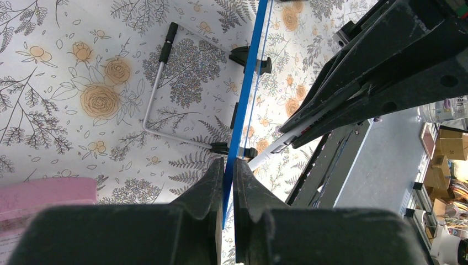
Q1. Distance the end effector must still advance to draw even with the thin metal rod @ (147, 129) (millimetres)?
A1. 114 millimeters.

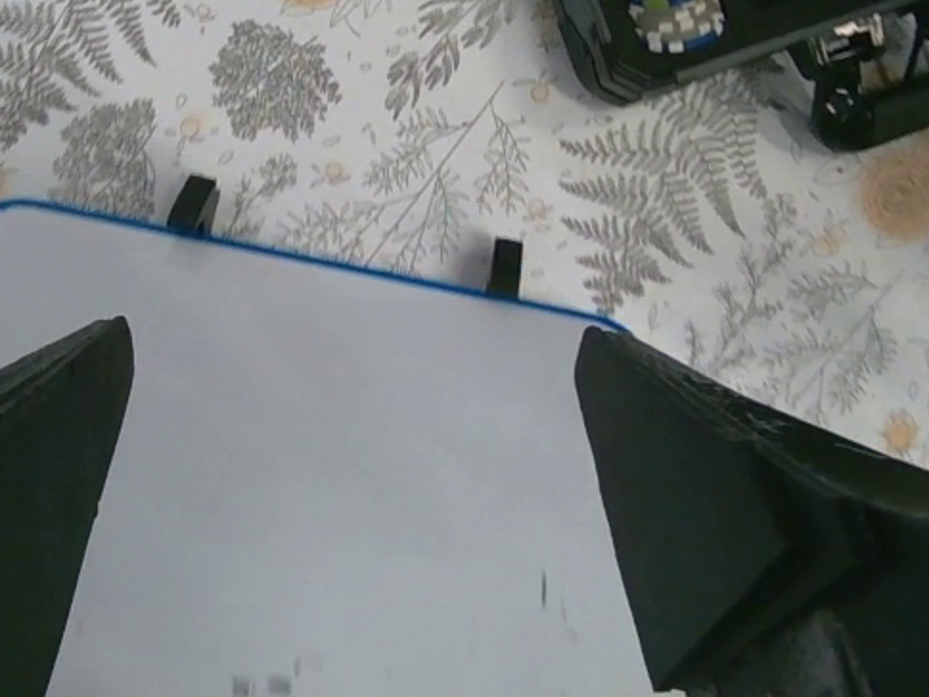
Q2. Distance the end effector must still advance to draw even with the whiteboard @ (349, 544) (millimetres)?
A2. 62 millimeters.

